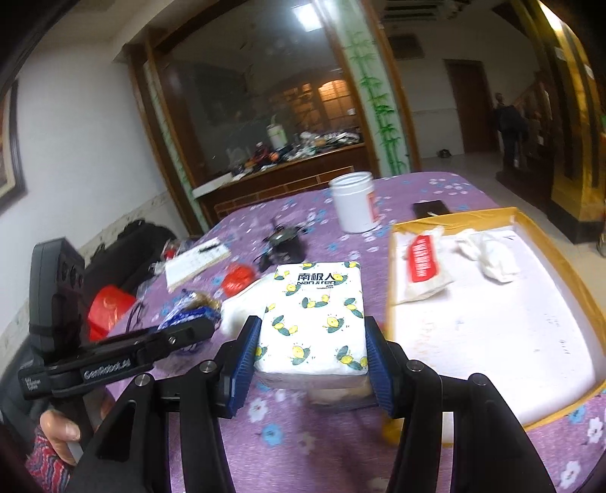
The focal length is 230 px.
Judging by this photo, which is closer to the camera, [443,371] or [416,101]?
[443,371]

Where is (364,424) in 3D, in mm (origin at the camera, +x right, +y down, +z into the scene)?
(46, 136, 156)

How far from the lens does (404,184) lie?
2.036ft

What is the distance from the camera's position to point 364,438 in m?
0.14

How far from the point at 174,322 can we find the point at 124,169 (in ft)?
6.27

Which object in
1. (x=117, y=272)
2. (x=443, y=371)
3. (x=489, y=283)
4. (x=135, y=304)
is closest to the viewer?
(x=443, y=371)

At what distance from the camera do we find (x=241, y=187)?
4.592 feet

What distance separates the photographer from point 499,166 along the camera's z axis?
8.422ft

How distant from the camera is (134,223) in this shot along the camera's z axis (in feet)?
4.29

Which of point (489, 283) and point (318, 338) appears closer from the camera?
point (318, 338)

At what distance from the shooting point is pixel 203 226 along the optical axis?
5.860ft

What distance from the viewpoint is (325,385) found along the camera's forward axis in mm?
102

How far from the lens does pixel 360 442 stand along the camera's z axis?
0.14 m

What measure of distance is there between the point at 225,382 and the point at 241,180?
1468 millimetres

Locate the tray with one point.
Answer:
[549,247]

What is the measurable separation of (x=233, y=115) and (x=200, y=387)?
169.1 centimetres

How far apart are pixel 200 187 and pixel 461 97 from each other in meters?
4.78

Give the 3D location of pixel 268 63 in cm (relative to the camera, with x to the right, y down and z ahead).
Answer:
(-25.3, -123.3, 105.5)
